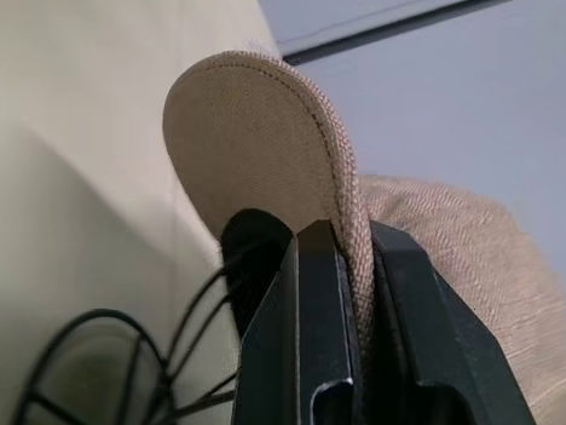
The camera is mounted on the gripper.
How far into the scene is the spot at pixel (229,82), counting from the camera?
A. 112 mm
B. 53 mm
A
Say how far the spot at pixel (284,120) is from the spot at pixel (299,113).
7 mm
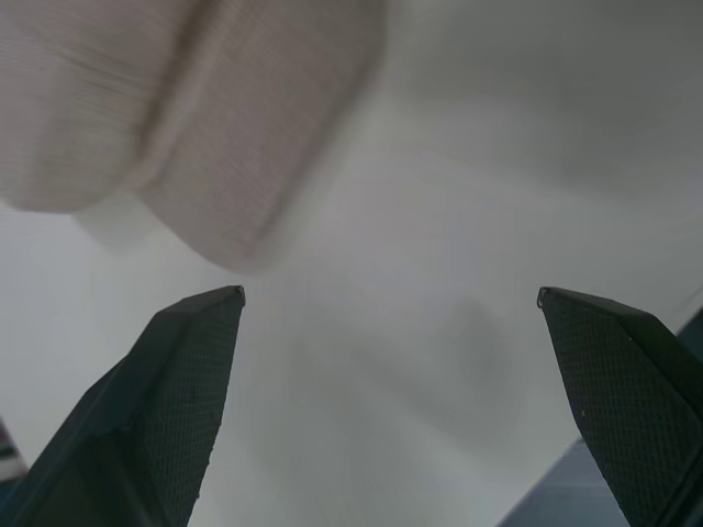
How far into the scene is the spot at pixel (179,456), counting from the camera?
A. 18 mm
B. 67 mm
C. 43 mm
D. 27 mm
B
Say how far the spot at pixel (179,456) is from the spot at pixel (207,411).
12 mm
